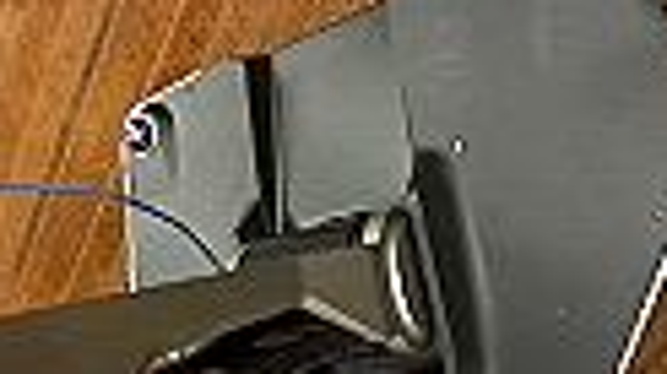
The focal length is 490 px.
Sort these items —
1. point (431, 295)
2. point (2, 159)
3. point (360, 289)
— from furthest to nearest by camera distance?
point (2, 159), point (431, 295), point (360, 289)

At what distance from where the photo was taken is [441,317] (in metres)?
0.389

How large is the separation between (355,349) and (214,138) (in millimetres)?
366

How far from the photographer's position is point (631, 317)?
0.349 m

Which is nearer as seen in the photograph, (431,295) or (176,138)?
(431,295)

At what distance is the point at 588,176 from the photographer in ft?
1.260

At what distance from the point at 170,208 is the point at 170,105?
139 millimetres

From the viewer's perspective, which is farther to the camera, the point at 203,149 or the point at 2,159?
the point at 2,159

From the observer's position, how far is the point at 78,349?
17.7cm

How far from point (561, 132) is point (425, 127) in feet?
0.393

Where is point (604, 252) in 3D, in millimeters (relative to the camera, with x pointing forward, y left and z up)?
(367, -211, -51)

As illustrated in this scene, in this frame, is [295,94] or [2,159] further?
[2,159]

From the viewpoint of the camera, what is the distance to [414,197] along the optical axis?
410 millimetres

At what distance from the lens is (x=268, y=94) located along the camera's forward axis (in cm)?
62.0

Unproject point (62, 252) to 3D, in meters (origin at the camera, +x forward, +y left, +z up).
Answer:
(1.111, 0.596, -0.145)

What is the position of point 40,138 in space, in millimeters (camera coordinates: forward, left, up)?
(1071, 613, 101)

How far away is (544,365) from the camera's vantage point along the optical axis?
372 millimetres

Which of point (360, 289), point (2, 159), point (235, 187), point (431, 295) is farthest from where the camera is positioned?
point (2, 159)

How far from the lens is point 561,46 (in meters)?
0.413

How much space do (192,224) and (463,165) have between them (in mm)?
349

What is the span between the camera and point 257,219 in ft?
1.860

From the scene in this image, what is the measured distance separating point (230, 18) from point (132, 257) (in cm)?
43.5

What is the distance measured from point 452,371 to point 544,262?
0.116 m
